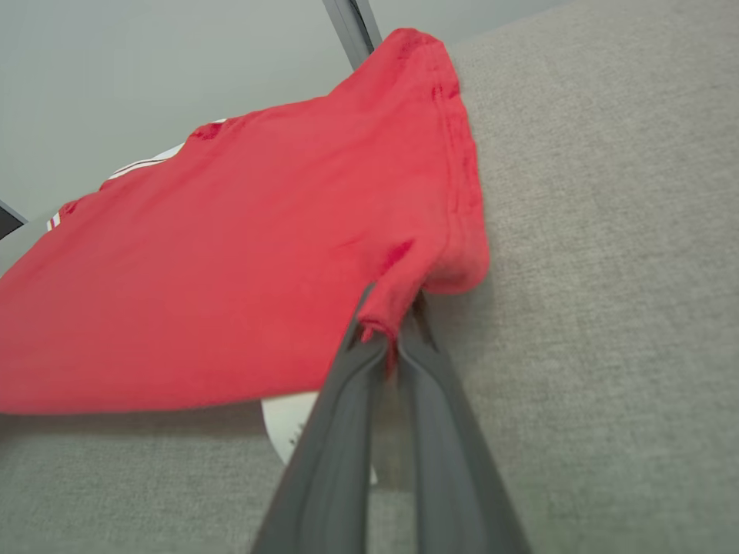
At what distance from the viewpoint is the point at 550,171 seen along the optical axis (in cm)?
16.6

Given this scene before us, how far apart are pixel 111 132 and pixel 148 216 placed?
25.67 inches

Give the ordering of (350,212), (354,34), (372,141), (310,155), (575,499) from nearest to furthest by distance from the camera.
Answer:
(575,499), (350,212), (372,141), (310,155), (354,34)

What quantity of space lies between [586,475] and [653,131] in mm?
150

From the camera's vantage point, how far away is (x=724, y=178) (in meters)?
0.129

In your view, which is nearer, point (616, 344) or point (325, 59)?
point (616, 344)

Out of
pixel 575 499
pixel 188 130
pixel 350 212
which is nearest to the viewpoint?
pixel 575 499

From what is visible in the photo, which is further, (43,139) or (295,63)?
(43,139)

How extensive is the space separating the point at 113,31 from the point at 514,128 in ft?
2.428

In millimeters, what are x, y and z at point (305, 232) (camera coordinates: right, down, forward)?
(-33, -23, 196)

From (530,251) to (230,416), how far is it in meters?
0.138

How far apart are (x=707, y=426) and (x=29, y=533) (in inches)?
10.34

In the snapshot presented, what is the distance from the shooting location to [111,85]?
70.3cm

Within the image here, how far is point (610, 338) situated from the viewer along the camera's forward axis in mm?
115

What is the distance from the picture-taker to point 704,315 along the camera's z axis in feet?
0.350

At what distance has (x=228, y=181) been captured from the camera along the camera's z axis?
0.273 m

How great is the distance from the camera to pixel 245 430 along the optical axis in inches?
5.95

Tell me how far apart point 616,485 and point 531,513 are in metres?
0.024

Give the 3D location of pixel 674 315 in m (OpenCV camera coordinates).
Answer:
(0.096, 0.012, 0.110)

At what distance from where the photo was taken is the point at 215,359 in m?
0.166

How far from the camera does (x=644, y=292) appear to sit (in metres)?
0.118

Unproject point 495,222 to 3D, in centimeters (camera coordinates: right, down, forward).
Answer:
(5.4, -2.4, 16.0)

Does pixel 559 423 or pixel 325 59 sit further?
pixel 325 59
